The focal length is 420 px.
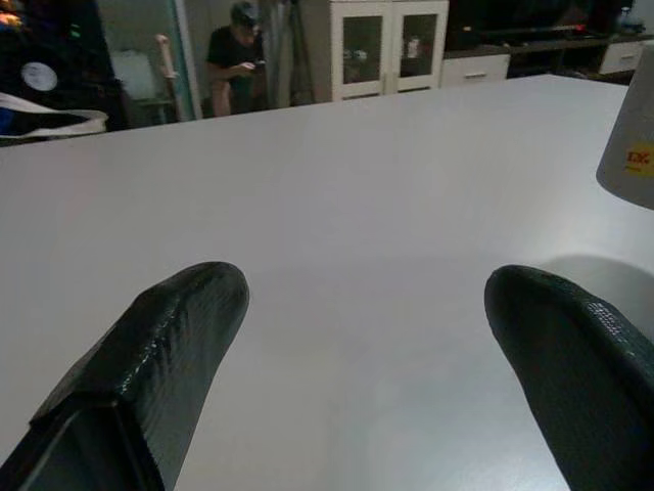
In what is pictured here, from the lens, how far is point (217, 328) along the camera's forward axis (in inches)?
3.59

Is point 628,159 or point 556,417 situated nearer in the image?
point 556,417

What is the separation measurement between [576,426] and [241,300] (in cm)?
7.8

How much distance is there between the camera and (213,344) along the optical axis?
88mm

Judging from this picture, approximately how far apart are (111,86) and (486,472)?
102.1cm

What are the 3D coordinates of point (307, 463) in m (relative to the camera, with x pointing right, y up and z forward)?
(-0.009, -0.081, 0.154)

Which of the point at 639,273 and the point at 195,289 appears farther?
the point at 639,273

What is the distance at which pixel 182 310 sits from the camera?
0.07 m

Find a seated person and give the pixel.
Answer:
(237, 57)

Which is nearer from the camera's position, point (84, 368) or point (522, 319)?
point (84, 368)

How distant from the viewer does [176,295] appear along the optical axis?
0.246 feet

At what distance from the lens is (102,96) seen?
85.9 cm

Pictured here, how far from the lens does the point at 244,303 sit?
111 mm

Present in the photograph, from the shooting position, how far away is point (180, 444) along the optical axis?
0.07 m

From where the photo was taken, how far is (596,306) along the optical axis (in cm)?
7.3

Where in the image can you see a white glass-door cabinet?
(389, 46)

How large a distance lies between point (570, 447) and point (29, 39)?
1039 millimetres

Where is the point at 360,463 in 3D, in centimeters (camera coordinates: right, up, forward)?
(1.1, -8.2, 15.4)
